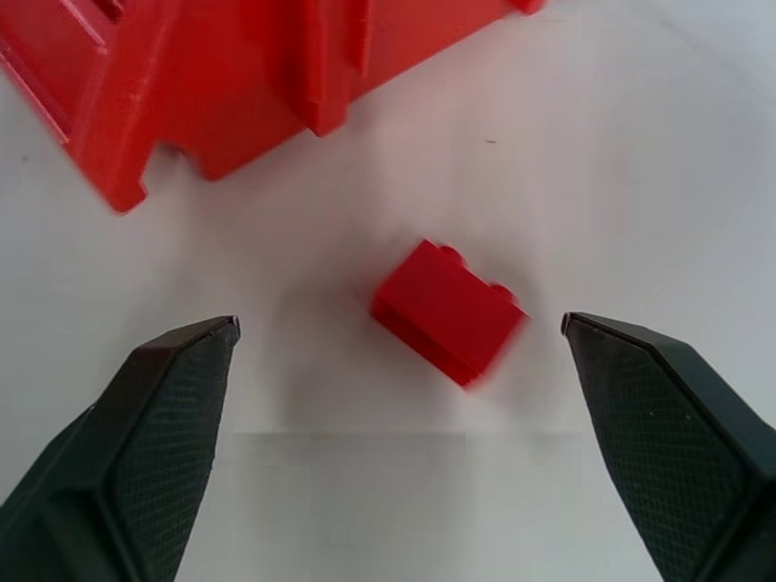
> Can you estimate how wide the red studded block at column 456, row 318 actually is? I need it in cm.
2.9 cm
